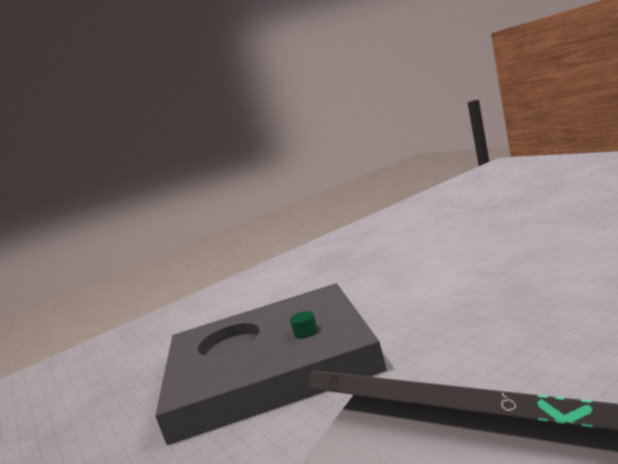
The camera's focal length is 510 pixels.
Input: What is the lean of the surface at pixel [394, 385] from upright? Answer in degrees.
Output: 40
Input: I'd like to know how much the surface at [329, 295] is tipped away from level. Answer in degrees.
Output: 0
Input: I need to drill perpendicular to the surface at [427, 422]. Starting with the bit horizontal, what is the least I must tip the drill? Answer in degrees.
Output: 90
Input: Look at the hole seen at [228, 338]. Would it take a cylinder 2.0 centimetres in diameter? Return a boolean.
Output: True
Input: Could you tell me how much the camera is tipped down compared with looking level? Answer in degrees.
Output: 14
